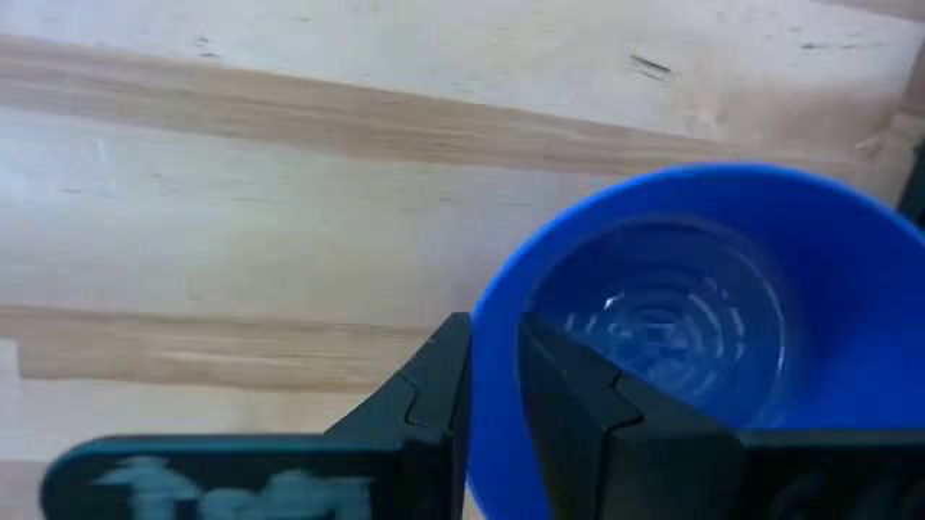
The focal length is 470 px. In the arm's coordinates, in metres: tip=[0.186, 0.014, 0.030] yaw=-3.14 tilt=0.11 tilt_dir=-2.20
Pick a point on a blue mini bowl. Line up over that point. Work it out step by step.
Blue mini bowl: at (694, 332)
Spot straight below the gripper: (485, 279)
Error right in the picture ~ 0.068 m
Error up in the picture ~ -0.017 m
Picture right, in the arm's axes = (cos(yaw), sin(yaw)) = (cos(-3.14), sin(-3.14)) = (-1.000, -0.002)
Picture up, in the arm's axes = (-sin(yaw), cos(yaw)) = (0.002, -1.000)
Move = error right * picture right + error up * picture up = 0.068 * (-1.000, -0.002) + (-0.017) * (0.002, -1.000) = (-0.068, 0.017) m
New position = tip + move = (0.186, 0.014) + (-0.068, 0.017) = (0.118, 0.031) m
Distance to move = sqrt((-0.068)**2 + 0.017**2) = 0.070 m
Already lined up (within 0.02 m)? 0.070 >= 0.02, so no
